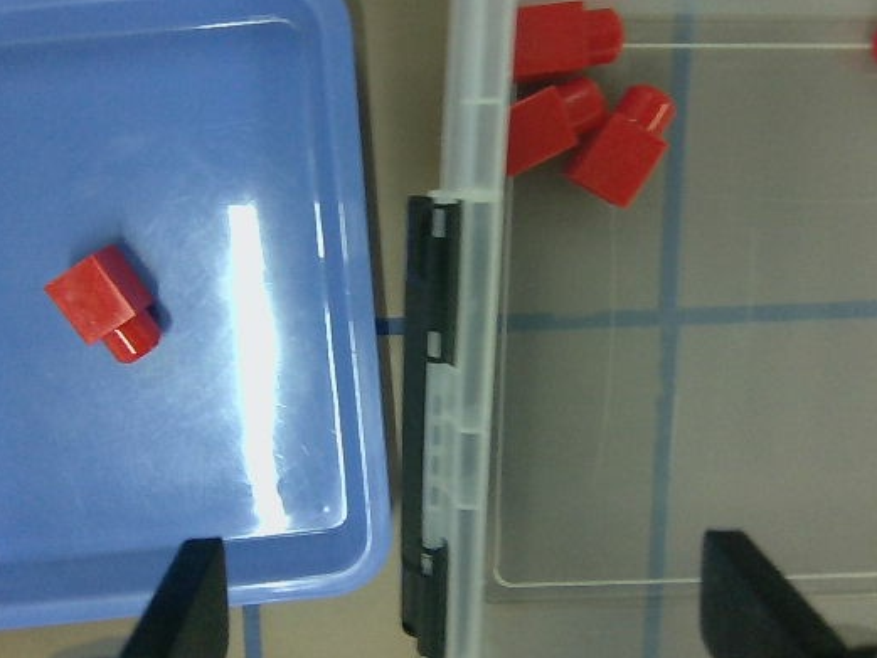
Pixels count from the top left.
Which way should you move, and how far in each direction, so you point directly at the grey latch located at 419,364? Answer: left: 0.006 meters and up: 0.012 meters
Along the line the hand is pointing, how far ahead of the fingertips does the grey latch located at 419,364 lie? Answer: 0.113 meters
